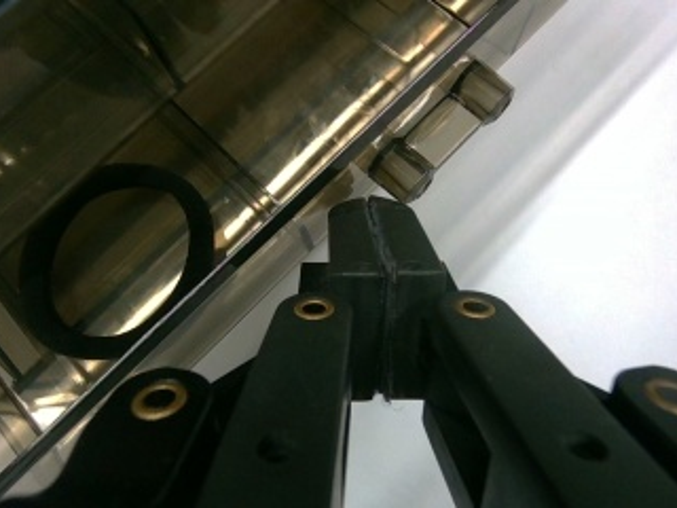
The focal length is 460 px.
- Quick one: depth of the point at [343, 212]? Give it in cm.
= 10.8
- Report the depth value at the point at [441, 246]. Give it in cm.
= 14.9
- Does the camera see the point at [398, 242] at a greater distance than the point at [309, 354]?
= yep
